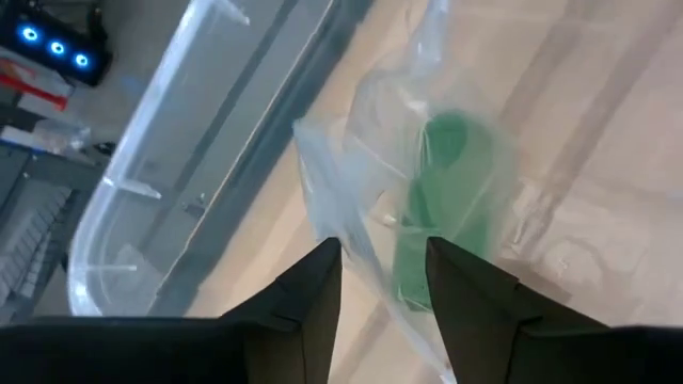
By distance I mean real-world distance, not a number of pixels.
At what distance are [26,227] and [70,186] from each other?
202 millimetres

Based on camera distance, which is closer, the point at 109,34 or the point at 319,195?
the point at 319,195

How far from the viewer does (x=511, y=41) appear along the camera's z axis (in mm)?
229

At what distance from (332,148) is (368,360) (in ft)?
0.51

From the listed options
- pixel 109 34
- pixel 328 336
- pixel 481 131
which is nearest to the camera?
pixel 328 336

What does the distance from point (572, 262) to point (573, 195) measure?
0.123 ft

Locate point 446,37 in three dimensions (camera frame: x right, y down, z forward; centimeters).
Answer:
(7.5, -11.5, 25.1)

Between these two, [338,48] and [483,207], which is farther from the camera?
[338,48]

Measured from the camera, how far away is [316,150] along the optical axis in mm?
281

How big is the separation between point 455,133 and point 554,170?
2.48 inches

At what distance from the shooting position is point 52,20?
2.25 metres

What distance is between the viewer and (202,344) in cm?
3.5

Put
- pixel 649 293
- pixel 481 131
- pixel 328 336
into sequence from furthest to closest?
pixel 481 131
pixel 649 293
pixel 328 336

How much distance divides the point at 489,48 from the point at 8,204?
1.27 metres

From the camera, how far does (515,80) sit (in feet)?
0.73

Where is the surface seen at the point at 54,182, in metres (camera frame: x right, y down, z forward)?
(-0.863, -0.038, 1.018)

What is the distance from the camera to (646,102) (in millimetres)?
187

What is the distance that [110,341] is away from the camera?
3.5cm

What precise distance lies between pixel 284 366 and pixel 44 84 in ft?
10.55

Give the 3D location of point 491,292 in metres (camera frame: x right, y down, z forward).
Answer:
(0.029, 0.019, 0.068)

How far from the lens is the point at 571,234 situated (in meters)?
0.19

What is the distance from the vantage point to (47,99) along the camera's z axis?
7.843 feet

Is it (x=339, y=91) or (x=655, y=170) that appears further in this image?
(x=339, y=91)
